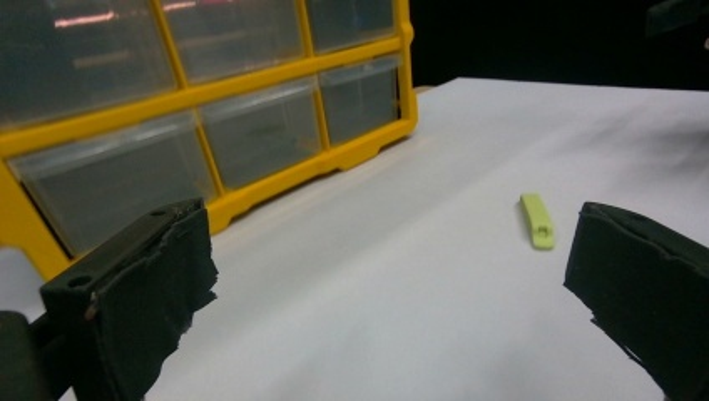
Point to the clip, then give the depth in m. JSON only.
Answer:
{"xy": [537, 221], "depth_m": 0.255}

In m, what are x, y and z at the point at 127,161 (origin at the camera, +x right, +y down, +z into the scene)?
(-0.168, -0.030, 0.268)

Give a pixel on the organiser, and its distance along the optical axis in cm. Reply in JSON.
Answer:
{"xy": [209, 134], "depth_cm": 30.1}

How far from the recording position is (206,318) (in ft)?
0.75

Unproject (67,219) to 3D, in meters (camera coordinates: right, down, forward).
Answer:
(-0.203, 0.013, 0.255)

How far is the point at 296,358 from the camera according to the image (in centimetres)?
19.5

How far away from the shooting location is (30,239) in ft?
0.77

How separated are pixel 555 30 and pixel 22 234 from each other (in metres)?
0.78

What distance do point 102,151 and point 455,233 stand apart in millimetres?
258

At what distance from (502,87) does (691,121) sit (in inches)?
10.40

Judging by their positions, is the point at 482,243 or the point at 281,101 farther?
the point at 281,101

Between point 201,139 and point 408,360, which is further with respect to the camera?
point 201,139

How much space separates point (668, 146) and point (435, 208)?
247 mm

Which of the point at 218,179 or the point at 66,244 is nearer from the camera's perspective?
the point at 66,244

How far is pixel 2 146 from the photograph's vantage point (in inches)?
8.58

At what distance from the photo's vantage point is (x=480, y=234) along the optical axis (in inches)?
10.60

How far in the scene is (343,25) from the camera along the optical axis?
1.175 feet

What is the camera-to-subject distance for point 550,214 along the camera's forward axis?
0.28 meters

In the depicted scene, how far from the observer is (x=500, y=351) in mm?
183
